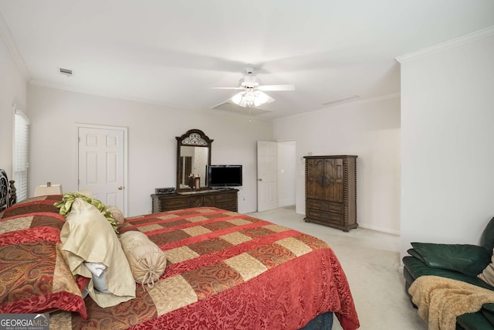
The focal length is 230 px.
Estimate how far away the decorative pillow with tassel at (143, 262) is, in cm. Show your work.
Opposite edges: (130, 230), (151, 286)
Real size ≈ 32.5 cm
Size in pixels = √((151 - 130)² + (286 - 230)²) = 60 px
Depth = focal length · real size / size in pixels = 230 · 32.5 / 60 = 124.6 cm
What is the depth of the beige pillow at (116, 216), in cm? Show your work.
Opposite edges: (110, 205), (122, 226)
Real size ≈ 23.4 cm
Size in pixels = √((122 - 110)² + (226 - 205)²) = 24 px
Depth = focal length · real size / size in pixels = 230 · 23.4 / 24 = 224.2 cm
